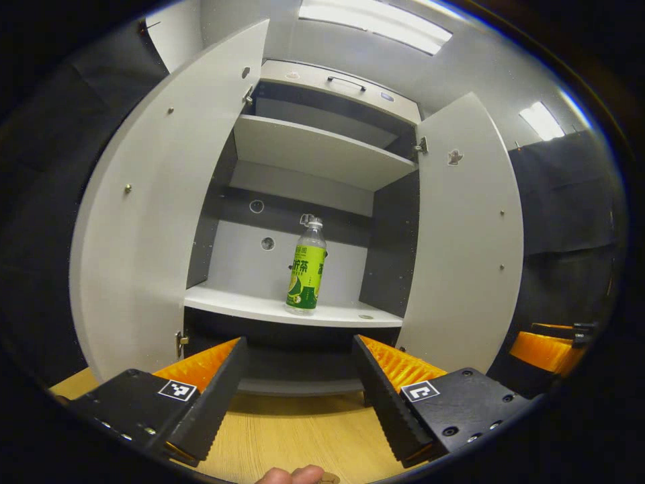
In this photo, of the spot at pixel [229, 276] and the spot at pixel [359, 95], the more distant one is the spot at pixel [229, 276].
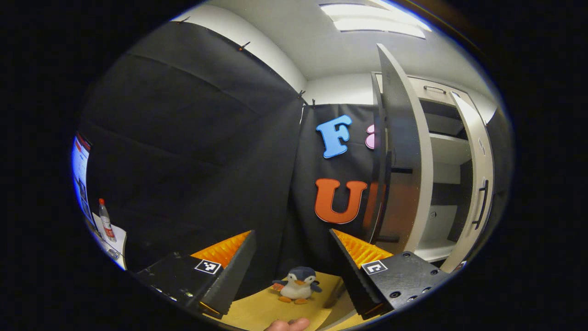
In this photo, of the spot at pixel [259, 93] and the spot at pixel [324, 100], the more distant one is the spot at pixel [324, 100].
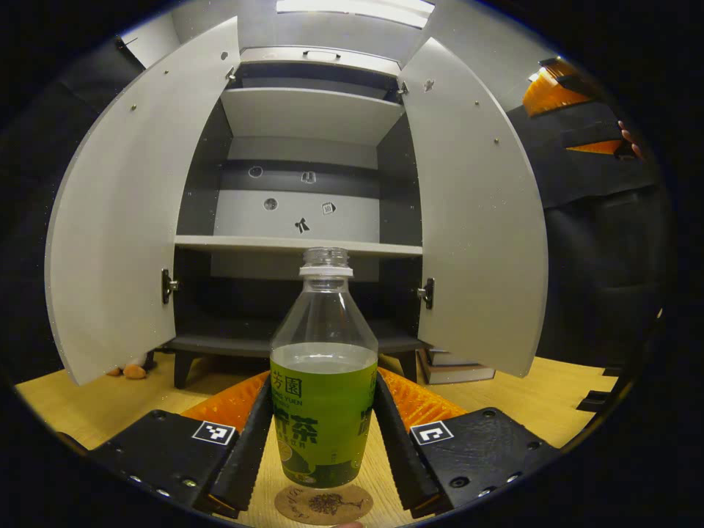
In this photo, of the spot at pixel [479, 163] and the spot at pixel [413, 304], the more distant one is the spot at pixel [413, 304].
